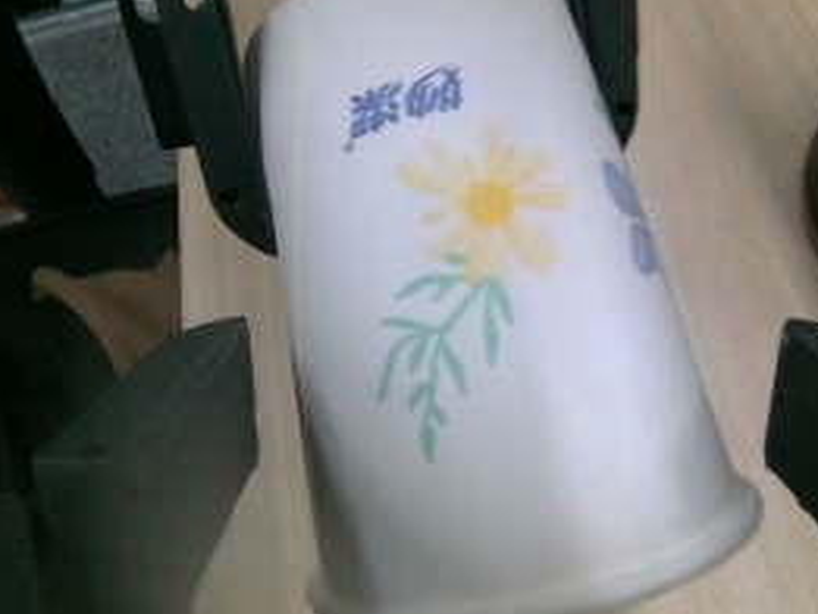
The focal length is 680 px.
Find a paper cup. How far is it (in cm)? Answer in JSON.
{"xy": [531, 493], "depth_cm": 6.3}
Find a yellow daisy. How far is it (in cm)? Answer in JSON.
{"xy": [487, 189], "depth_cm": 7.1}
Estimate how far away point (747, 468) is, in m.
0.179
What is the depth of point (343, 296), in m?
0.073
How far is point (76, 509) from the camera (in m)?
0.067
